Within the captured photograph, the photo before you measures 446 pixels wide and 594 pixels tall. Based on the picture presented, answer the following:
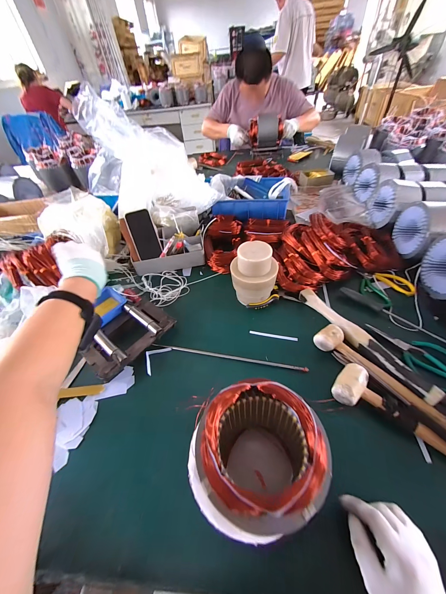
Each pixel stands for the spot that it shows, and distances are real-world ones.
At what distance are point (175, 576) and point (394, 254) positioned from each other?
883 millimetres

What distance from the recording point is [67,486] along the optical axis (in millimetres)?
393

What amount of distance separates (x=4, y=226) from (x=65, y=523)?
95.2 cm

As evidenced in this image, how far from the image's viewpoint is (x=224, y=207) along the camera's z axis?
35.42 inches

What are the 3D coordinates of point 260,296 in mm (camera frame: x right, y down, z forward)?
(94, -2, 586)

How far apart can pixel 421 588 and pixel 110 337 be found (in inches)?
24.17

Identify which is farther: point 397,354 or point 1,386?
point 397,354

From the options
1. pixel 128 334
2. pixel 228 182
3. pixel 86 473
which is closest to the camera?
pixel 86 473

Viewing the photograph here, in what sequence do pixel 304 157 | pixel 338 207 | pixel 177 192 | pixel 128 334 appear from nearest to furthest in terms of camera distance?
pixel 128 334 < pixel 177 192 < pixel 338 207 < pixel 304 157

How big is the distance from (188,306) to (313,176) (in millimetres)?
867

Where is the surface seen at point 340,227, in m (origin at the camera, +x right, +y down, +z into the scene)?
(0.402, -0.238, 0.806)

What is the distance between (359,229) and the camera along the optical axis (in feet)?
2.527

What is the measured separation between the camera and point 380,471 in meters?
0.364

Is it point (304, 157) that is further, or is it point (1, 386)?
point (304, 157)

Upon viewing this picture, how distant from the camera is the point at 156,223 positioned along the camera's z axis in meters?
0.747

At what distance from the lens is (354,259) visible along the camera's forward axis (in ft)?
2.284

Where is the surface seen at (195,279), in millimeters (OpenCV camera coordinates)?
(-83, -54, 723)

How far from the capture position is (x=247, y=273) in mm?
544

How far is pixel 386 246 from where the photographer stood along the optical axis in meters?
0.757

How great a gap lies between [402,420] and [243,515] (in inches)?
12.61

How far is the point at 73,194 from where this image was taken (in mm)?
674

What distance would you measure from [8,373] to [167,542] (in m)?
0.325
